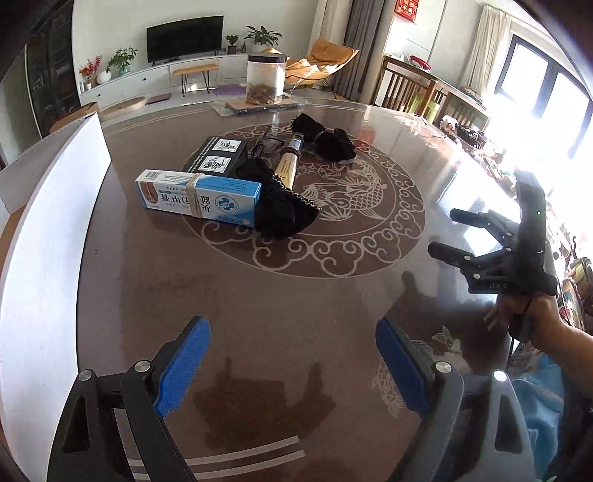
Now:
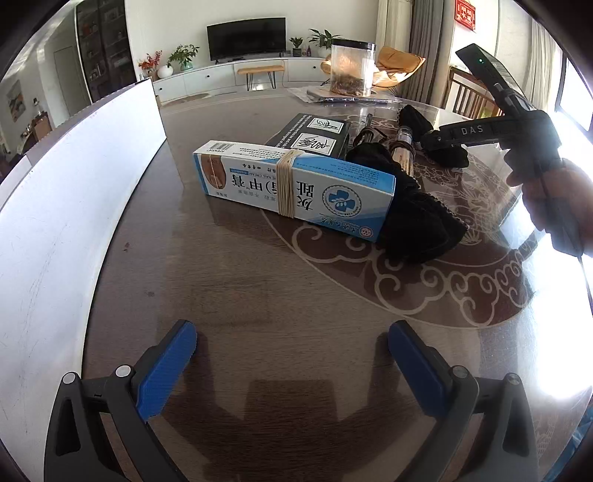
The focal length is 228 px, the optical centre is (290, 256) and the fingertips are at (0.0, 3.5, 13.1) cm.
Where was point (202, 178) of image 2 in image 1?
[142, 197]
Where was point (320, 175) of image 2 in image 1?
[210, 190]
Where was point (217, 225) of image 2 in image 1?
[154, 228]
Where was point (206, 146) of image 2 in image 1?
[143, 175]
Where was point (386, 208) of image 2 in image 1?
[253, 205]
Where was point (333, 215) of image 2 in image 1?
[224, 213]
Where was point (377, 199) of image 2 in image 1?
[246, 201]
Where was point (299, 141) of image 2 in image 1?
[204, 164]
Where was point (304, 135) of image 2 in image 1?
[208, 158]
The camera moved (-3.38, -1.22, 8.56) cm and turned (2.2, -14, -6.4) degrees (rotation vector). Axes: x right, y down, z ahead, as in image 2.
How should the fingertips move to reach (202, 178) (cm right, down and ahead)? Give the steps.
Match in image 1: (142, 197)
Lens distortion: too large to triangulate
Depth by eye ≈ 16.4 cm
Right of the camera ≈ -7.0 cm
Down from the camera ≈ -6.2 cm
From the fingertips = (right, down, depth) − fingertips = (-7.0, -6.2, 16.4) − (0.0, 3.5, 13.1) = (-7.0, -9.7, 3.3) cm
Between the fingers? no
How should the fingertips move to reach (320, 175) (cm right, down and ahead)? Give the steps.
Match in image 1: (210, 190)
Lens distortion: too large to triangulate
Depth by eye ≈ 12.3 cm
Right of the camera ≈ 1.7 cm
Down from the camera ≈ -4.6 cm
From the fingertips = (right, down, depth) − fingertips = (1.7, -4.6, 12.3) − (0.0, 3.5, 13.1) = (1.7, -8.1, -0.8) cm
Between the fingers? no
